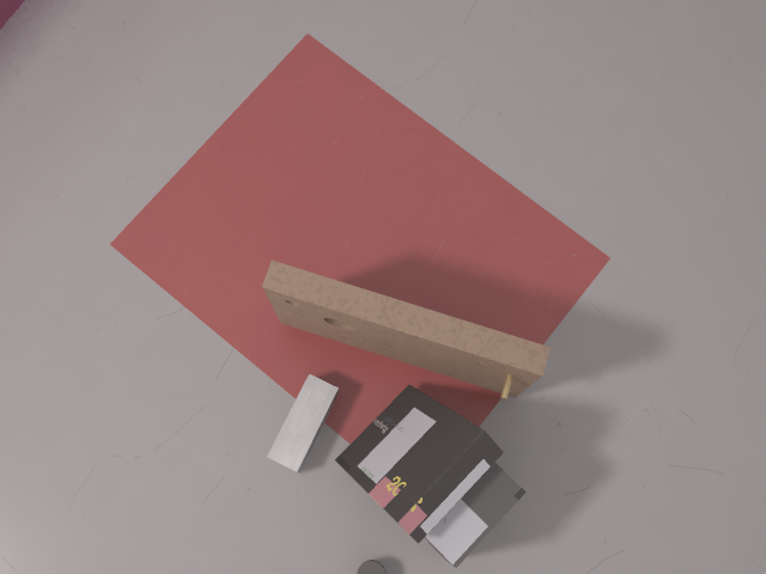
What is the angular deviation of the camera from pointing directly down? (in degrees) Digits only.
15
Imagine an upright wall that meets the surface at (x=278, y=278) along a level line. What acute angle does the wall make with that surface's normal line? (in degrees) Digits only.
0
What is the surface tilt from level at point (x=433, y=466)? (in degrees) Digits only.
58
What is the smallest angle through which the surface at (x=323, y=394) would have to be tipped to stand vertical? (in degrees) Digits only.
90
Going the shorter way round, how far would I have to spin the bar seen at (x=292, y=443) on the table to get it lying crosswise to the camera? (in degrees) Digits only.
64
